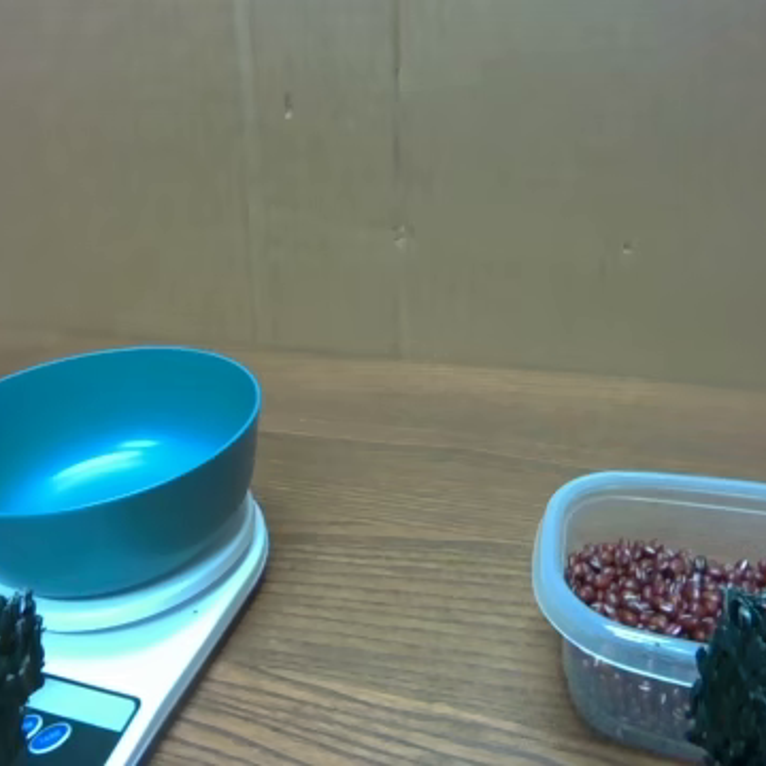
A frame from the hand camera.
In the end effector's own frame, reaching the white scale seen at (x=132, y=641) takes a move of 11.3 centimetres to the left, 16.6 centimetres down and 16.1 centimetres forward.
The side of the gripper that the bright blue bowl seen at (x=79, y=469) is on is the left.
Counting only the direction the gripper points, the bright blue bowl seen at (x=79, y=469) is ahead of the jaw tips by 27.1 centimetres.
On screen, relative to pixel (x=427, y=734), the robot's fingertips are higher.
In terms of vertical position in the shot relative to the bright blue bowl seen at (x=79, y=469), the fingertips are further down.
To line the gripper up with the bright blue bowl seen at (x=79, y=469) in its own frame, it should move 17.7 centimetres to the left and 14.3 centimetres down.
